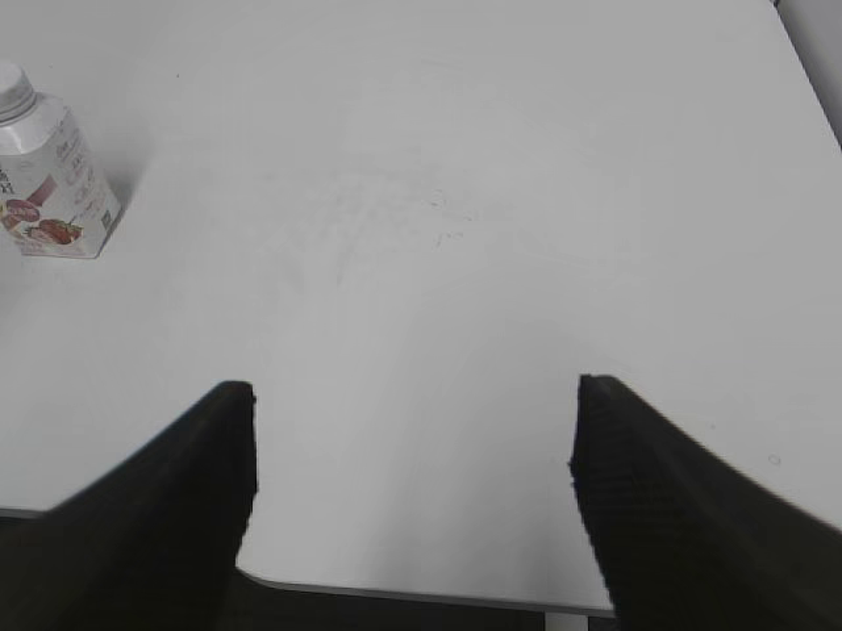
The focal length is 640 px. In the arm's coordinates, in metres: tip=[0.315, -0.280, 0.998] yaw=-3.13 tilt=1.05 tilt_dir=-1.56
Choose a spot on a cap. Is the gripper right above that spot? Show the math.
Cap: at (16, 88)
Spot straight below the gripper: (410, 630)
Offset right in the image ≈ -0.216 m
Offset up in the image ≈ 0.259 m
Image right, in the arm's axes = (cos(yaw), sin(yaw)) = (cos(-3.13), sin(-3.13)) = (-1.000, -0.012)
Image up, in the arm's axes = (-sin(yaw), cos(yaw)) = (0.012, -1.000)
Move = offset right · image right + offset up · image up = -0.216 · (-1.000, -0.012) + 0.259 · (0.012, -1.000) = (0.219, -0.256) m
New position = tip + move = (0.315, -0.280) + (0.219, -0.256) = (0.534, -0.536) m
Distance to move = √(0.219² + (-0.256)²) = 0.337 m
Lined up (within 0.02 m)? 0.337 ≥ 0.02, so no
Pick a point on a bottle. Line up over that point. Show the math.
Bottle: at (59, 207)
Spot straight below the gripper: (410, 630)
Offset right in the image ≈ -0.216 m
Offset up in the image ≈ 0.237 m
Image right, in the arm's axes = (cos(yaw), sin(yaw)) = (cos(-3.13), sin(-3.13)) = (-1.000, -0.012)
Image up, in the arm's axes = (-sin(yaw), cos(yaw)) = (0.012, -1.000)
Move = offset right · image right + offset up · image up = -0.216 · (-1.000, -0.012) + 0.237 · (0.012, -1.000) = (0.219, -0.234) m
New position = tip + move = (0.315, -0.280) + (0.219, -0.234) = (0.534, -0.514) m
Distance to move = √(0.219² + (-0.234)²) = 0.320 m
Lined up already (within 0.02 m)? 0.320 ≥ 0.02, so no
